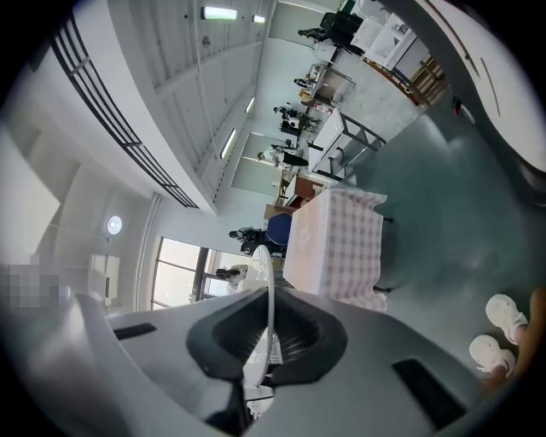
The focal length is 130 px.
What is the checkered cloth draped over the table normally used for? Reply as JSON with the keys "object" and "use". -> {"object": "tablecloth", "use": "covering and protecting a table"}
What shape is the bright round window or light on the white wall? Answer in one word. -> Circle
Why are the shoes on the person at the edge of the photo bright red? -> The shoes aren't red; they are white.
Pixel x=255, y=114 from pixel x=294, y=235, distance in m? Answer in JSON. -> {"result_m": 6.26}
